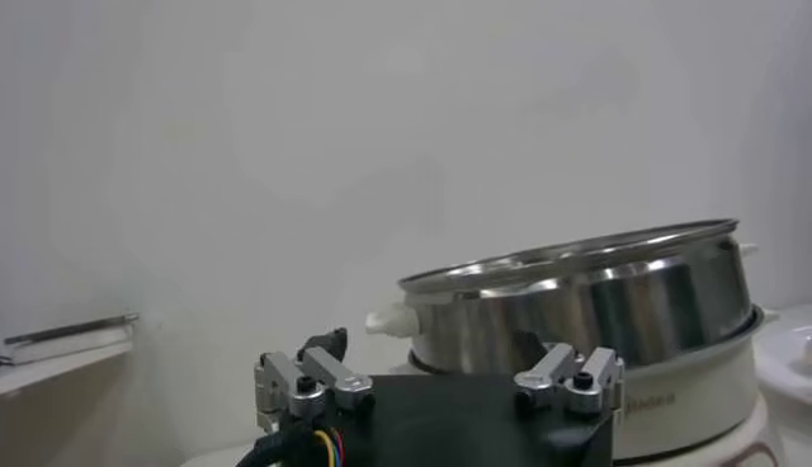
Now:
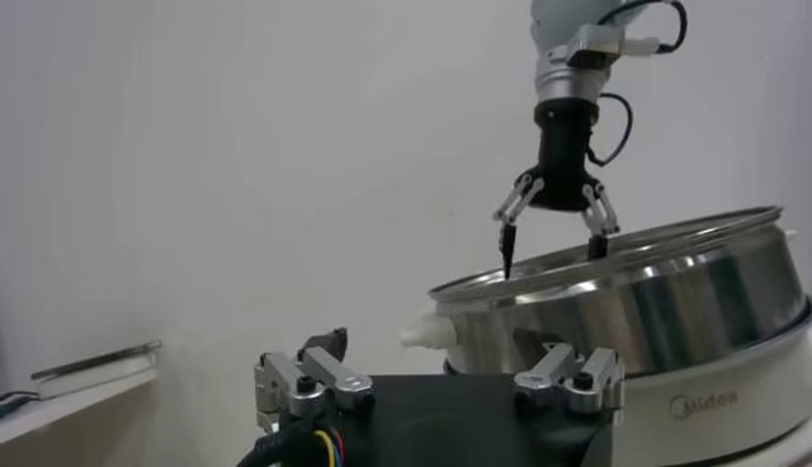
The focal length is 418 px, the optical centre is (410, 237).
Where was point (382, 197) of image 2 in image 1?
[368, 185]
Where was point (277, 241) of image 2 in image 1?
[260, 222]
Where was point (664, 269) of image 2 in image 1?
[622, 272]
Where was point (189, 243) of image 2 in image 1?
[172, 218]
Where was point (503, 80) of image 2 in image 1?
[495, 78]
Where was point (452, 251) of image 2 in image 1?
[433, 244]
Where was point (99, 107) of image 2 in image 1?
[87, 74]
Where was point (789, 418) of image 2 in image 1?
[726, 419]
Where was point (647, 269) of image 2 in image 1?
[607, 271]
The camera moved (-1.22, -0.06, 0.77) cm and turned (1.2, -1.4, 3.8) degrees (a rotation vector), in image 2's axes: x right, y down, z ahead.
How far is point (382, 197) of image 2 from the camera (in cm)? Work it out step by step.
In image 1: (368, 185)
Lens distortion: small
With the camera's turn undone = (368, 185) rotated by (-1.2, 1.4, -3.8) degrees = (375, 197)
Parallax in x = 375 - 382 = -7 px, too small to triangulate
Depth ≈ 69.7 cm
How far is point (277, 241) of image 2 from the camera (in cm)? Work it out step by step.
In image 1: (260, 222)
Lens distortion: small
With the camera's turn undone = (260, 222) rotated by (-1.2, 1.4, -3.8) degrees = (271, 240)
Parallax in x = 271 - 277 = -6 px, too small to triangulate
Depth ≈ 69.0 cm
